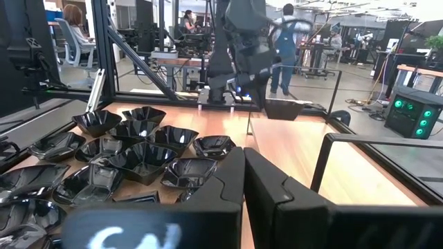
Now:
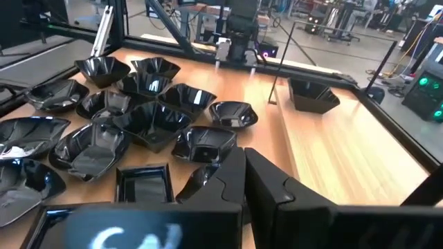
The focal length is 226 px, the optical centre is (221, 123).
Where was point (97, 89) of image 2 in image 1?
[93, 138]
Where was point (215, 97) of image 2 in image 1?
[197, 133]
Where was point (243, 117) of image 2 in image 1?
[225, 149]
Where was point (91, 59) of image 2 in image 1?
[86, 114]
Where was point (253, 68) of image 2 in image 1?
[232, 107]
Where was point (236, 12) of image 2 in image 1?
[213, 61]
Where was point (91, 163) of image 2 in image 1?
[90, 198]
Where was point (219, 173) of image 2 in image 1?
on the gripper
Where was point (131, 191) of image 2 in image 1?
hidden
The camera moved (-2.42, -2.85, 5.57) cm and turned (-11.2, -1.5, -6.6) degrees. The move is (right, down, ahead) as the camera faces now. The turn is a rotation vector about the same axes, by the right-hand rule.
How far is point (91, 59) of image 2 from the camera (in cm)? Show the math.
Same point in image 1: (86, 114)
Lens distortion: small
Without the rotation = (86, 114) rotated by (11.2, 1.5, 6.6) degrees = (94, 54)
Disparity in y = 54 - 59 = -5 px, too small to triangulate
Depth by eye ≈ 46.5 cm
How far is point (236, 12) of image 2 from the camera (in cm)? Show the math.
Same point in image 1: (213, 61)
Lens distortion: small
Without the rotation = (213, 61) rotated by (11.2, 1.5, 6.6) degrees = (229, 10)
Disparity in x = 229 - 236 = -7 px, too small to triangulate
Depth by eye ≈ 58.9 cm
